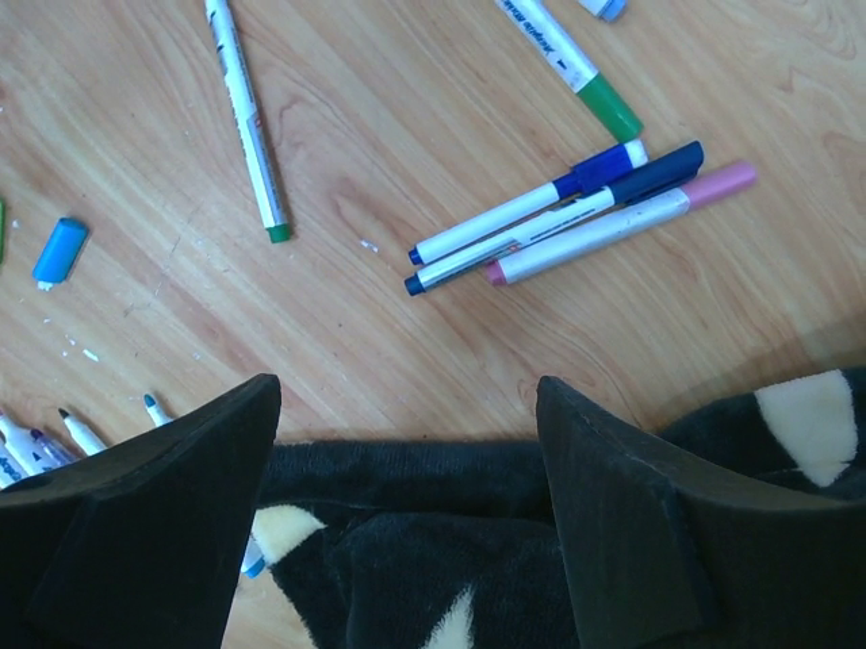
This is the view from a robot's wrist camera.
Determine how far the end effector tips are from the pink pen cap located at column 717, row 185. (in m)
0.171 meters
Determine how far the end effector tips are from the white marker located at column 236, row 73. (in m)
0.164 meters
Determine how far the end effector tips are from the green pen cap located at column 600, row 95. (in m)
0.156 meters
